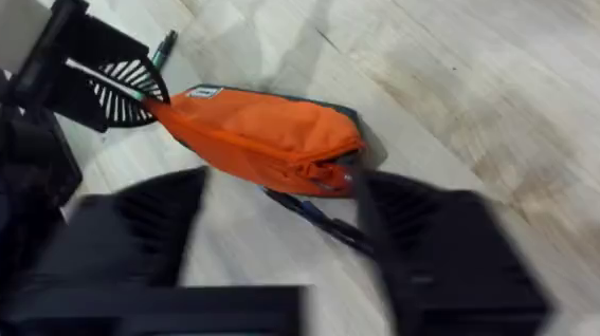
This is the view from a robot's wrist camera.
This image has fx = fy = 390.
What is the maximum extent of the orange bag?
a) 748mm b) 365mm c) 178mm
c)
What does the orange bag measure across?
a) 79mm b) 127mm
a)
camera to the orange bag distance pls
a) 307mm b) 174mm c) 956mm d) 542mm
a)
